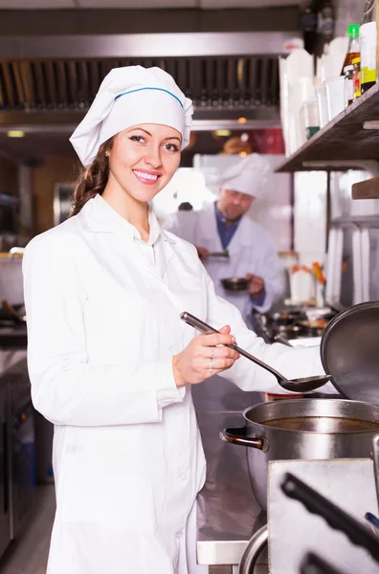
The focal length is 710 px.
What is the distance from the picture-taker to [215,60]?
4.25m

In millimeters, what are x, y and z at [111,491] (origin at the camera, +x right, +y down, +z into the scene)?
(-163, 426, 1476)

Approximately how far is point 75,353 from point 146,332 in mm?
168

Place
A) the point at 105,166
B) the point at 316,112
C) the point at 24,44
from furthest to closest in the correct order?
the point at 24,44 → the point at 316,112 → the point at 105,166

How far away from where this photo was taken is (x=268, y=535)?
3.51 feet

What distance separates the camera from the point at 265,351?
1.75 meters

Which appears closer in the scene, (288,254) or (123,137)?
(123,137)

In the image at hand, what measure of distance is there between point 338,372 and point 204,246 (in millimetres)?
3264

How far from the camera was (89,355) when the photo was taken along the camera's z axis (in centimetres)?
147

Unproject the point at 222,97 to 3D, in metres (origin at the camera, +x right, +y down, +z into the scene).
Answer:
(0.21, -1.19, 4.45)

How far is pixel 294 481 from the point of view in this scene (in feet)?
3.53

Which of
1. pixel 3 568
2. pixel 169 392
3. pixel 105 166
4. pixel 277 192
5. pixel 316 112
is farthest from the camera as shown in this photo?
pixel 277 192

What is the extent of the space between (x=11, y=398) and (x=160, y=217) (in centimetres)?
185

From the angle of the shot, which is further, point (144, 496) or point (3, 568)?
point (3, 568)

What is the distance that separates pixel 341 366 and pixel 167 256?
49cm

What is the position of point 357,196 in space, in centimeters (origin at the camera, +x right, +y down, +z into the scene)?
(37, -20, 156)

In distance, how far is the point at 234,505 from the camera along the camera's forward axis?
4.74 ft

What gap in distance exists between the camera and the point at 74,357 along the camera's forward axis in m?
1.41

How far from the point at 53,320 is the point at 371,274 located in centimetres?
162

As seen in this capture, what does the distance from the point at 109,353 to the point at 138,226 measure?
36cm

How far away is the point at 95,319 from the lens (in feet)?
4.83

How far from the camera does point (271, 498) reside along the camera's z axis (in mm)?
1075

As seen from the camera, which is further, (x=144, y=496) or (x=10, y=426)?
(x=10, y=426)
